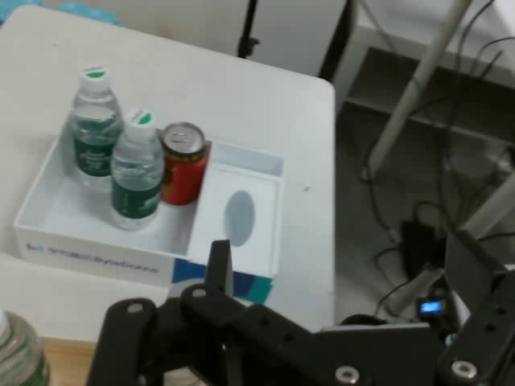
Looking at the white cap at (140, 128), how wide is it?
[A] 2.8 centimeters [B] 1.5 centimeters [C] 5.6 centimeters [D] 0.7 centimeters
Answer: A
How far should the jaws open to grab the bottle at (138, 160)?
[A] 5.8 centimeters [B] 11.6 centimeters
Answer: A
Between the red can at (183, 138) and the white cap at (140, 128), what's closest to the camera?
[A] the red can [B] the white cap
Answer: B
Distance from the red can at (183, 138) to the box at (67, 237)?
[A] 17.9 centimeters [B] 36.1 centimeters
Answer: A
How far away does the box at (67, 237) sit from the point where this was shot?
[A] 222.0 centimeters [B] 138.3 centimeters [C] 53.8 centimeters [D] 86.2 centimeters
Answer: C
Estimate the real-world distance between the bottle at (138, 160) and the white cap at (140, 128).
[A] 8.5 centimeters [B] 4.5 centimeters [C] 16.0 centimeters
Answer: B
